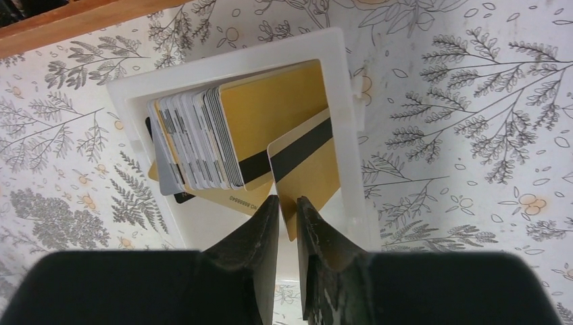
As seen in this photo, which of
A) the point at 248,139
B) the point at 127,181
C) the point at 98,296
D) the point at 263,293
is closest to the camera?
the point at 98,296

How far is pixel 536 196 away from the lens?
7.62 inches

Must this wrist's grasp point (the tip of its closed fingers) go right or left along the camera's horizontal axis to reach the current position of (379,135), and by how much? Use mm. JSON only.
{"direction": "right", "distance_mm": 63}

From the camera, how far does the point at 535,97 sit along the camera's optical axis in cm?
17.1

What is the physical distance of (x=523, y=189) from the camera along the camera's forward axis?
0.19m

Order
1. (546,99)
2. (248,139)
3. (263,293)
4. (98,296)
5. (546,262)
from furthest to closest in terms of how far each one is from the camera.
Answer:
(546,262) > (546,99) > (248,139) > (263,293) > (98,296)

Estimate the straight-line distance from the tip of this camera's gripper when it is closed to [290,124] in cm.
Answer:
4.1

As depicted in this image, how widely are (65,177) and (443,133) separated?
351 mm

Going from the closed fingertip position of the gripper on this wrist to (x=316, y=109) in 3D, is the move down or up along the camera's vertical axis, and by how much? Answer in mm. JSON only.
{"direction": "up", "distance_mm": 50}

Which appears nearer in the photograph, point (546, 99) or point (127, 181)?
point (546, 99)

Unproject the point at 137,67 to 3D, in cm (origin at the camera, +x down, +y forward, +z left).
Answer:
(-7.6, 22.6, 11.8)

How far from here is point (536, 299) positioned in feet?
0.10

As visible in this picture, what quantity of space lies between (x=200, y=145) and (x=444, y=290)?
0.441 feet

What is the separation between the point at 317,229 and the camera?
3.81 inches

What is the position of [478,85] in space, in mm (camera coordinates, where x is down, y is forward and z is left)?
(-48, 175, -115)

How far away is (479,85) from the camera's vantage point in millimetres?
175

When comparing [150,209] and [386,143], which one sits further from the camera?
[150,209]

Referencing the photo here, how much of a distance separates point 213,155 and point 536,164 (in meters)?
0.20

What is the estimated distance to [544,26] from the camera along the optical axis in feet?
0.51

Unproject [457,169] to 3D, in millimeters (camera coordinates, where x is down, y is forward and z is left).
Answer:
(3, 199, -116)

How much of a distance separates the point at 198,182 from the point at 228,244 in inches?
3.20

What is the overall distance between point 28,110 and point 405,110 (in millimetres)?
333

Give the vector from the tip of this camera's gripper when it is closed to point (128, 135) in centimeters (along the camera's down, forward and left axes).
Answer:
(-3.5, 0.5, 8.4)

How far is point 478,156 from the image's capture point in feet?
0.63

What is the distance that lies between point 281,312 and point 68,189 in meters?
0.26

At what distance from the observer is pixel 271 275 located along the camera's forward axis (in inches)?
4.08

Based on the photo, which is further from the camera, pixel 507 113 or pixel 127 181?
pixel 127 181
